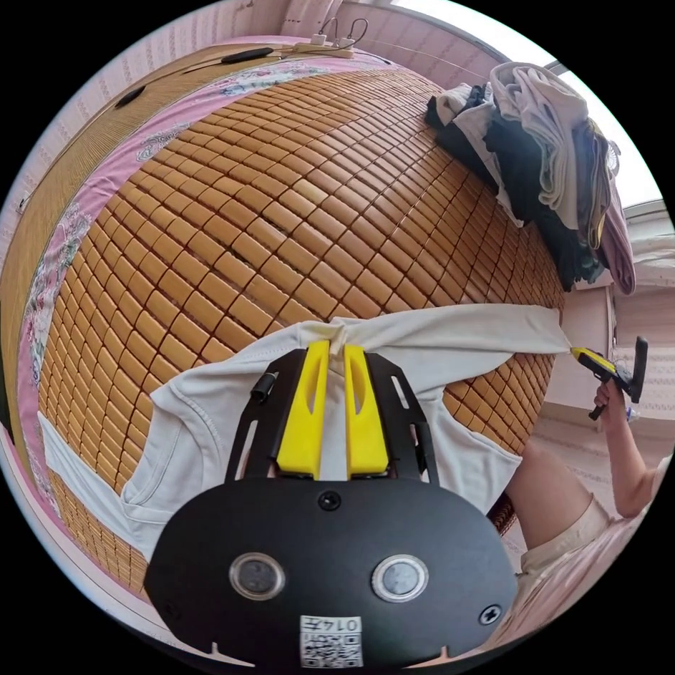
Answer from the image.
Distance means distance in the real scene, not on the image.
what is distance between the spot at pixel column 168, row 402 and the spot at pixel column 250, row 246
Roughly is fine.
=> 21 centimeters.
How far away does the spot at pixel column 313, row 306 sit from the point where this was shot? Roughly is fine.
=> 24 centimeters.
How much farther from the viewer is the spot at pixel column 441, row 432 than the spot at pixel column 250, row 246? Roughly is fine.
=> 4 centimeters.
